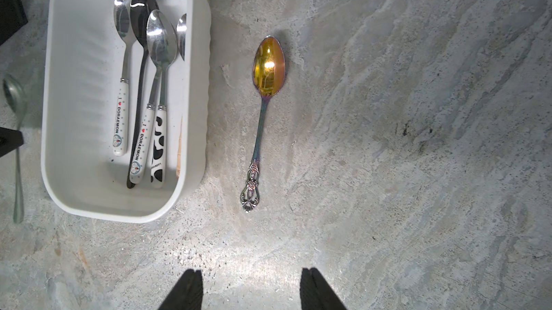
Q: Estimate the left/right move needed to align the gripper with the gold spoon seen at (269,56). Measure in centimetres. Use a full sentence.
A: Lining my fingers up with the gold spoon seen at (269,56) takes a sideways move of 2.2 centimetres right.
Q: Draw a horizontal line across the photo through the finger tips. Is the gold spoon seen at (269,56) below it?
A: No.
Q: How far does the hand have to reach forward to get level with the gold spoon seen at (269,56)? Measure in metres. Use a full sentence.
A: Measured along the approach axis, the fingertips are short of the gold spoon seen at (269,56) by 0.166 metres.
